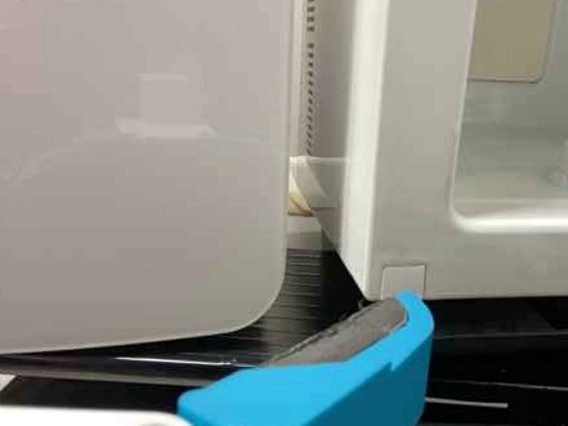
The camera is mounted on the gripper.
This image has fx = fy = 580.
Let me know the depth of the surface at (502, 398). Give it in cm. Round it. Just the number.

24

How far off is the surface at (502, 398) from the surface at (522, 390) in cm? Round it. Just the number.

1

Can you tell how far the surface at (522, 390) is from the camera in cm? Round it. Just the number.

24

